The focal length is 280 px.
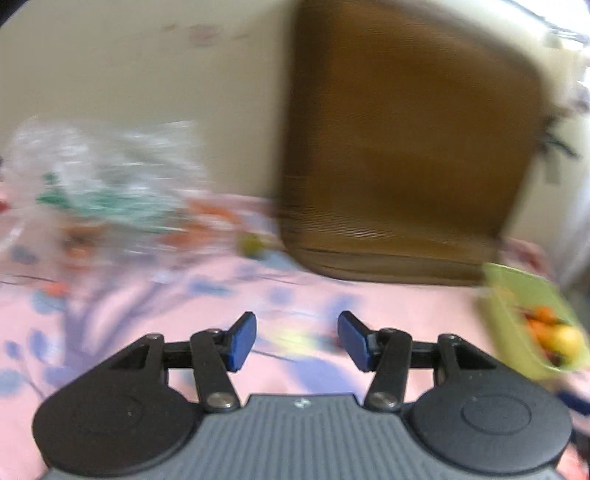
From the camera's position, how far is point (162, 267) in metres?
0.23

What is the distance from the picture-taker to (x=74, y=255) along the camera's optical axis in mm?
184

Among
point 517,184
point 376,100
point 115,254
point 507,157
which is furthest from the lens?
point 517,184

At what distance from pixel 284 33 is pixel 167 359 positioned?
0.28 m

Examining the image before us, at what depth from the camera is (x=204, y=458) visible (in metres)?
0.04

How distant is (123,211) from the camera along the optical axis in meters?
0.20

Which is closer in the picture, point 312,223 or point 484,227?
point 312,223

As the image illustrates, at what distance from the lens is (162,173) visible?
22.2 cm

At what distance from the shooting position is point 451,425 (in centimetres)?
4.4

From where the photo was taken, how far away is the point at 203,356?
0.267ft

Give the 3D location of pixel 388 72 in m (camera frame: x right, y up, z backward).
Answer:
(0.087, 0.187, -0.227)

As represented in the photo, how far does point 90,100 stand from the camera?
20.8cm

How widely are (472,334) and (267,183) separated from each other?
0.29 metres

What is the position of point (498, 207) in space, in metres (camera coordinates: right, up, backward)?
(0.299, 0.073, -0.339)

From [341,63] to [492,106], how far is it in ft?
0.65

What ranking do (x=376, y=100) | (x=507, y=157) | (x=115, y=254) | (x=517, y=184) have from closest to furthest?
(x=115, y=254), (x=376, y=100), (x=507, y=157), (x=517, y=184)

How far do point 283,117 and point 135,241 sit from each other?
7.55 inches

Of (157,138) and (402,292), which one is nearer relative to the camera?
(157,138)

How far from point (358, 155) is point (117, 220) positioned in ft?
0.83

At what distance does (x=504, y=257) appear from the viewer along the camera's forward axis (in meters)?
0.38

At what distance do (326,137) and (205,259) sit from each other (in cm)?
17.7

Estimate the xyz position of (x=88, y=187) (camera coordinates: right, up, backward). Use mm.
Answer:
(-174, 55, -168)

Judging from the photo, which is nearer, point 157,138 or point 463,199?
point 157,138
